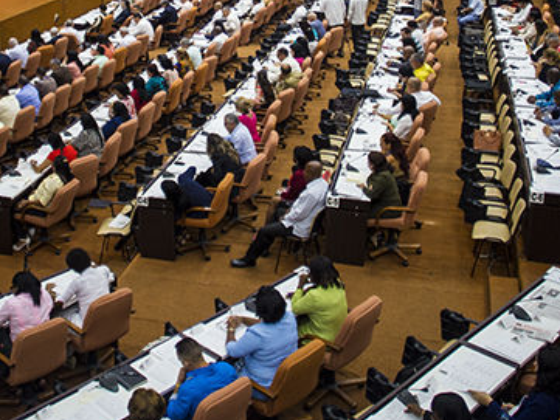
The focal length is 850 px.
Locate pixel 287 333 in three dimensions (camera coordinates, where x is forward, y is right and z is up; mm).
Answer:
(6111, 46, -867)

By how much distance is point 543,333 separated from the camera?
20.6 ft

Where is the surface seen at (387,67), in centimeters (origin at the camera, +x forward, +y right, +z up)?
(1344, 168, 226)

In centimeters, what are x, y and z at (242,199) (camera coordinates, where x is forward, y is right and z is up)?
(983, -44, 13)

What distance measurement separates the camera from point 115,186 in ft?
37.5

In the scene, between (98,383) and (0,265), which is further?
(0,265)

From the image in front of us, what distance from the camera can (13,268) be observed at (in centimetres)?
907

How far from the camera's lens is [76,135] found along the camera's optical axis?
10.7 meters

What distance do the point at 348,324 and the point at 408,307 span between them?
1.78 meters

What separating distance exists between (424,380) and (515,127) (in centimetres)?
520

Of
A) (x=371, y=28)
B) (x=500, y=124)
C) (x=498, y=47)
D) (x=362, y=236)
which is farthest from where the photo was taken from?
(x=371, y=28)

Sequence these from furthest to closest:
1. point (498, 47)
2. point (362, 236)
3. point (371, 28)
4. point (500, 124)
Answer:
point (371, 28)
point (498, 47)
point (500, 124)
point (362, 236)

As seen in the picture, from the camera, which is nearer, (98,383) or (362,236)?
(98,383)

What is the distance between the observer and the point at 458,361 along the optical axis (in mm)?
5930

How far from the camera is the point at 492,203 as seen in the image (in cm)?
922

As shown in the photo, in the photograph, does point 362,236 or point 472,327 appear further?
point 362,236

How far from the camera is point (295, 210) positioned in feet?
28.6

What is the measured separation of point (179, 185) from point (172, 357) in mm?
3202

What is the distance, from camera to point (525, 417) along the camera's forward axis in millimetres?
5265

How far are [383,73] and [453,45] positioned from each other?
550 cm

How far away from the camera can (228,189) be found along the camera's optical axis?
30.1ft

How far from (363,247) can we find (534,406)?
3.70 metres

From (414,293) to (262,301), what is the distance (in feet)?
8.99
